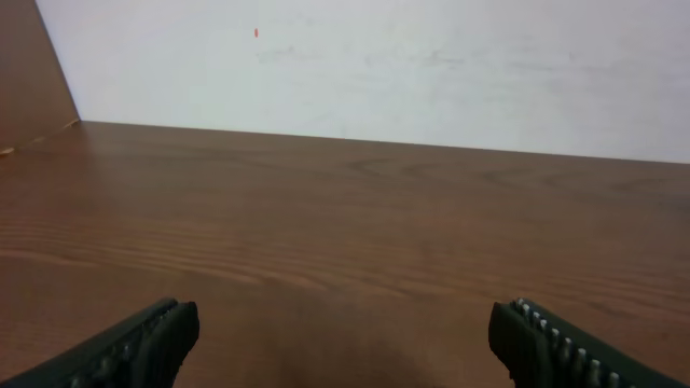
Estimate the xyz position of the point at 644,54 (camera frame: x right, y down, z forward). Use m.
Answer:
(0.439, -0.208, 0.513)

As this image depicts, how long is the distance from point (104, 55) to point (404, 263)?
0.61m

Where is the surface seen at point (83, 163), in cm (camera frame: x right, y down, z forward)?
(-39.1, -4.6, 51.3)

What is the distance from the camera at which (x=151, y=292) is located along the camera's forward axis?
1.016 feet

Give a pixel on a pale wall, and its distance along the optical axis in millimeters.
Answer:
(376, 65), 552 millimeters

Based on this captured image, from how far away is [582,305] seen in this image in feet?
1.03

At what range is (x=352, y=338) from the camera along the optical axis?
0.914ft

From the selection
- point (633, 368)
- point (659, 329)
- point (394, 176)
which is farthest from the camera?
point (394, 176)

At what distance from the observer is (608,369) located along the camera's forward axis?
6.3cm

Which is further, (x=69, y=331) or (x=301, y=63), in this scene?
(x=301, y=63)

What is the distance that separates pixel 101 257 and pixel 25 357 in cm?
10.8

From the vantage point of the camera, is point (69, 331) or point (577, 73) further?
point (577, 73)

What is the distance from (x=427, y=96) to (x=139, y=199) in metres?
0.45

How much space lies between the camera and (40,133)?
584 mm

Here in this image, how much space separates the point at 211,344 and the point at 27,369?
0.12 m

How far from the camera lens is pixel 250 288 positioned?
319 millimetres

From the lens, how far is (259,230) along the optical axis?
392 mm

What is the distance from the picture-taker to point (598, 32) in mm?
503
